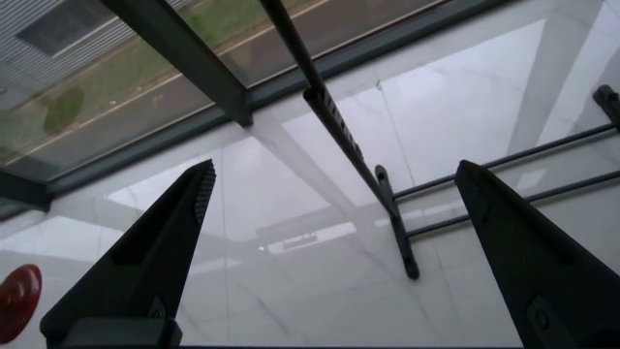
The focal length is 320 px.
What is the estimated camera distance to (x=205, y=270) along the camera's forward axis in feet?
4.12

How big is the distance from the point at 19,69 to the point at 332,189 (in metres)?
1.16

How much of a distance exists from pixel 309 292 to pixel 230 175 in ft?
1.90

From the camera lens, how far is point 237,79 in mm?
1350

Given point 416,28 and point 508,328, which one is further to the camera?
point 416,28

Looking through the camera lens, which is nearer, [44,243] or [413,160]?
[413,160]

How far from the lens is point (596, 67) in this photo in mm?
995

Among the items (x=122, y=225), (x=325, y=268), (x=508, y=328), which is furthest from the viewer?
(x=122, y=225)

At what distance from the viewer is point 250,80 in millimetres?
1377

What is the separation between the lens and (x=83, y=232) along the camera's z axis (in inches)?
59.17

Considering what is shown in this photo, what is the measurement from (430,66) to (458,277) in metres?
0.77

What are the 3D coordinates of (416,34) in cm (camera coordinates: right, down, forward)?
(43.1, -55.0, 123.4)

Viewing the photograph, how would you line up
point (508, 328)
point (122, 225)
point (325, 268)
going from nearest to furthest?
point (508, 328) < point (325, 268) < point (122, 225)

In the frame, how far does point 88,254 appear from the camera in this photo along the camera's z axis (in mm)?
1455

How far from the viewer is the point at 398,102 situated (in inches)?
47.59

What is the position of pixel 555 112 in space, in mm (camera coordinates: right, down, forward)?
(796, -198, 1000)

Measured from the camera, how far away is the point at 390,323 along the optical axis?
981 millimetres

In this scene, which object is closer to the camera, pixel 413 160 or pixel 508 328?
pixel 508 328

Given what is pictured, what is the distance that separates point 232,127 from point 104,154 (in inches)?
26.00

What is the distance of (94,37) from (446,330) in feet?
4.70

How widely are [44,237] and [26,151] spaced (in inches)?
17.83

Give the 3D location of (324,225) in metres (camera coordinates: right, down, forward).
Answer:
(0.066, 0.182, 1.152)

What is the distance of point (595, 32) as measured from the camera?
1025 mm
